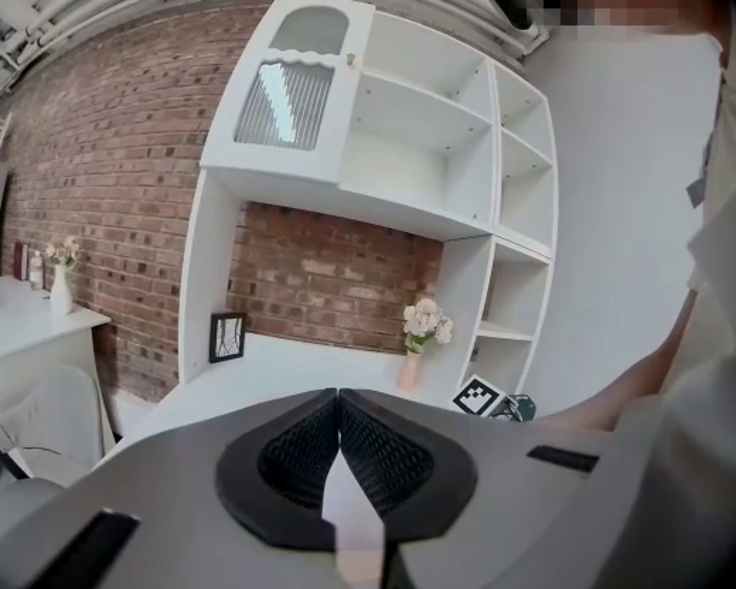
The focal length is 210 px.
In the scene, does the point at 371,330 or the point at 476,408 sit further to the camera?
the point at 371,330

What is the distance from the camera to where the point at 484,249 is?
0.534m

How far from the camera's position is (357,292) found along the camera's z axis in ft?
2.517

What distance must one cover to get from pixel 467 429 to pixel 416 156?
816 mm

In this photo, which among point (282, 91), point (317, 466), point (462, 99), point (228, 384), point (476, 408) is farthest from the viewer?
point (462, 99)

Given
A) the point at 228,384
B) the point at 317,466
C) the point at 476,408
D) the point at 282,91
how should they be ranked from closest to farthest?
the point at 317,466
the point at 476,408
the point at 282,91
the point at 228,384

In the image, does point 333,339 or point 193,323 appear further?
point 333,339

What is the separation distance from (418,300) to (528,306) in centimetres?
39.2

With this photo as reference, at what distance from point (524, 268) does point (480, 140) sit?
44.5cm

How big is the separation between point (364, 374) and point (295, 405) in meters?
0.679

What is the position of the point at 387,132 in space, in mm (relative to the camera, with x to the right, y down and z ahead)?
(77, -538, 608)

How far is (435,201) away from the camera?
709 millimetres

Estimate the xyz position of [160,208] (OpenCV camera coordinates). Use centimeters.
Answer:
(-76.1, -31.7, 53.9)

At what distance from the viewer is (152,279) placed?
567mm

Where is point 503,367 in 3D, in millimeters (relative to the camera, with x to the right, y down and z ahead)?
(488, 262, 700)

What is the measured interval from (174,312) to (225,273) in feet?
1.053

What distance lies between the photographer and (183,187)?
0.552 meters

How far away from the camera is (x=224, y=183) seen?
412mm

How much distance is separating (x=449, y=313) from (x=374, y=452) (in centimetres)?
61.8

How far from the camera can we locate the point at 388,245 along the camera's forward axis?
2.520 feet

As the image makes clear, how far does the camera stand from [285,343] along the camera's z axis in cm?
65.1

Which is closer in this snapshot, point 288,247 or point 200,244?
point 200,244

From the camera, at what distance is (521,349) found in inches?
25.41
